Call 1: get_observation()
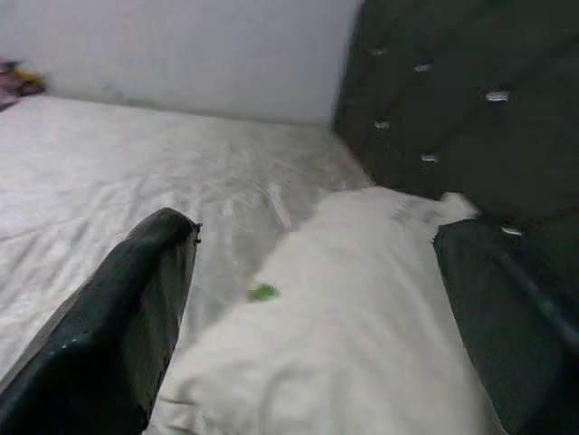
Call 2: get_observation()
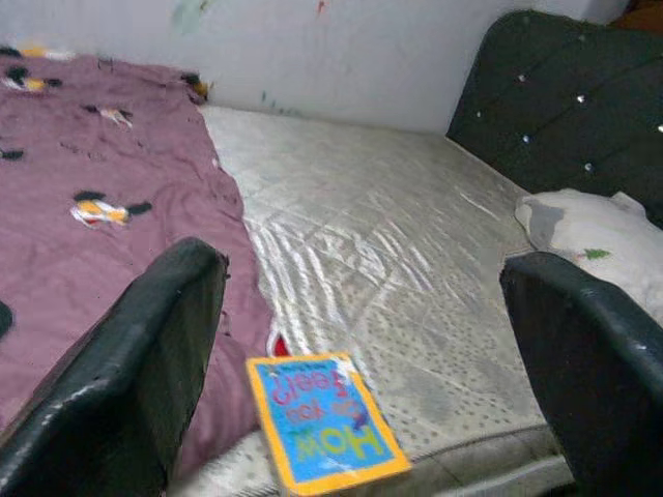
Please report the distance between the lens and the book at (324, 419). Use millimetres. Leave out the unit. 521
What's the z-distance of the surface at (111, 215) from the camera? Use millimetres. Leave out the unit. 753
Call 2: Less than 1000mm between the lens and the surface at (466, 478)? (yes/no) Yes.
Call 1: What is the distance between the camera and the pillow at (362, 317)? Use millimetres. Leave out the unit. 408
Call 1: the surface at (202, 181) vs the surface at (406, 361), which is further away surface at (202, 181)
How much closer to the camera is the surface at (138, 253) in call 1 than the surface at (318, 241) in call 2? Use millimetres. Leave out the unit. 814
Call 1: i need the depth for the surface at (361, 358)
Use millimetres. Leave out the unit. 370
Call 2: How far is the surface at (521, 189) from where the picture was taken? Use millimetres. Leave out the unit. 1508
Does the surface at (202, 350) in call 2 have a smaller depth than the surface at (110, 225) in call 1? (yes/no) Yes.
